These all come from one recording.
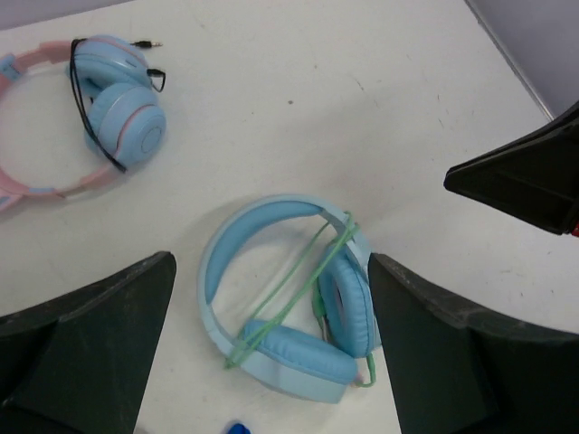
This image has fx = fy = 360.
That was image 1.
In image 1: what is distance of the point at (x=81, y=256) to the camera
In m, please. Depth: 0.38 meters.
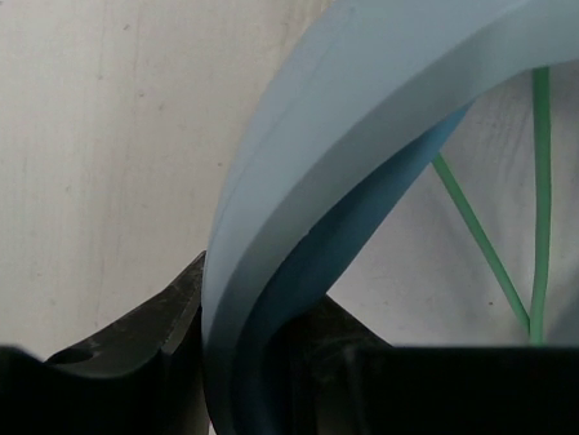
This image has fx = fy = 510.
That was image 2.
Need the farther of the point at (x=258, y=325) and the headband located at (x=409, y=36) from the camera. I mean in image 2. It would be the point at (x=258, y=325).
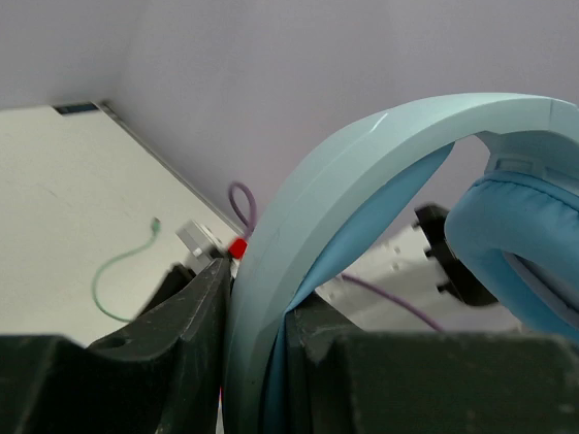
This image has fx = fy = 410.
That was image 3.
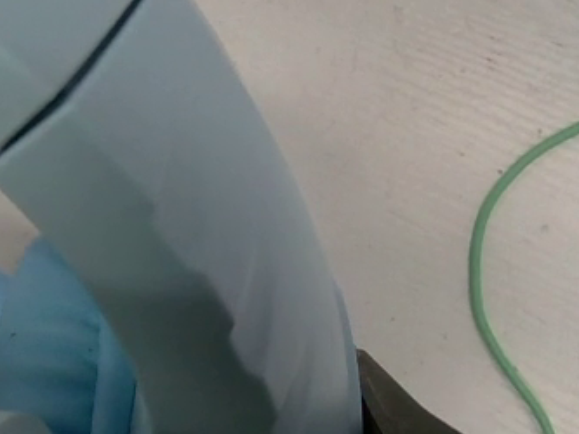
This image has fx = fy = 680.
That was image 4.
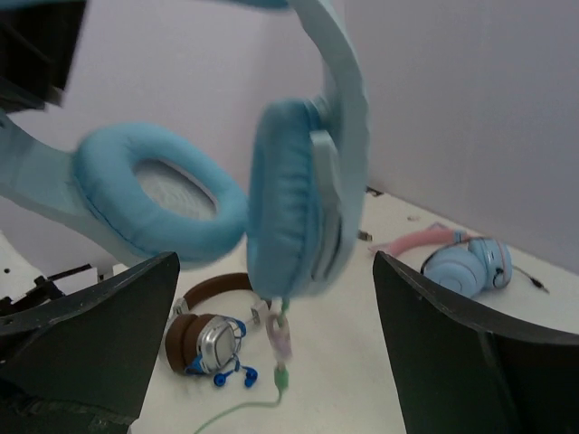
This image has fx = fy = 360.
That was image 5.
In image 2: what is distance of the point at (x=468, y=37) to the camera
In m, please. Close to 0.07 meters.
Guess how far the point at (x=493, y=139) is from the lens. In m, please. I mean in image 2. Its depth is about 0.18 meters.
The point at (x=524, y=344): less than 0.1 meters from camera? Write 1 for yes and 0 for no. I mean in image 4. 0
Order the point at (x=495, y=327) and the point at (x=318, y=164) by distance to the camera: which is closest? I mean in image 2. The nearer one is the point at (x=318, y=164).
